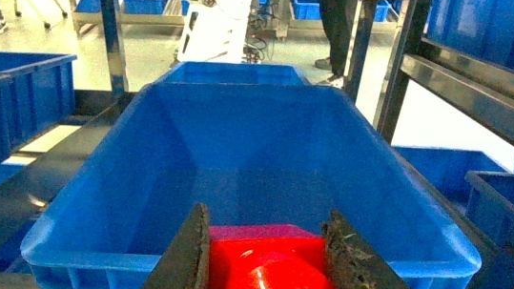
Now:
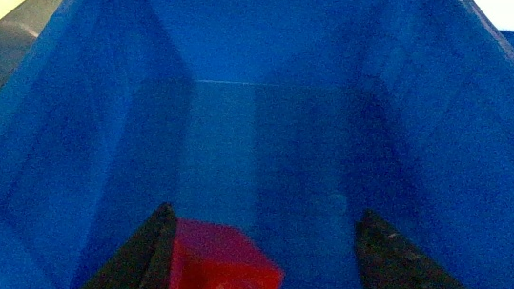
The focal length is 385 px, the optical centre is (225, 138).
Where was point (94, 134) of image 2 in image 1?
[138, 182]
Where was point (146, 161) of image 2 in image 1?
[166, 210]
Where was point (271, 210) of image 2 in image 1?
hidden
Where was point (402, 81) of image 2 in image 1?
[331, 156]
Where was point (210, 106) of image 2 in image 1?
[208, 181]
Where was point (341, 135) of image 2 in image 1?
[297, 195]
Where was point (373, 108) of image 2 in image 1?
[319, 179]
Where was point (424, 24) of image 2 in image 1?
[335, 119]
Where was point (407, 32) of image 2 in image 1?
[329, 127]
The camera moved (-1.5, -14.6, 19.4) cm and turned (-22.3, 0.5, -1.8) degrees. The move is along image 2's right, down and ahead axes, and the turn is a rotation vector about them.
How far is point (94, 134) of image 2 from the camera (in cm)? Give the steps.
Same point in image 1: (138, 182)
Lens distortion: small
Without the rotation = (138, 182) rotated by (22.3, -0.5, 1.8) degrees = (132, 26)
Disparity in y = 26 - 134 = -108 px
Pixels from centre = 26 - 138 = -112 px
Depth = (focal length * move down - pixels from centre * move ahead) / disparity = (385 * (-14.6) - (-112) * 19.4) / (-108) = (-5621 - (-2172.8)) / (-108) = -3448.2 / (-108) = 31.9 cm
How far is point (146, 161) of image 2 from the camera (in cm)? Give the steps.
Same point in image 1: (166, 210)
Lens distortion: small
Without the rotation = (166, 210) rotated by (22.3, -0.5, 1.8) degrees = (162, 56)
Disparity in y = 56 - 161 = -105 px
Pixels from centre = 56 - 138 = -82 px
Depth = (focal length * move down - pixels from centre * move ahead) / disparity = (385 * (-14.6) - (-82) * 19.4) / (-105) = (-5621 - (-1590.8)) / (-105) = -4030.2 / (-105) = 38.4 cm
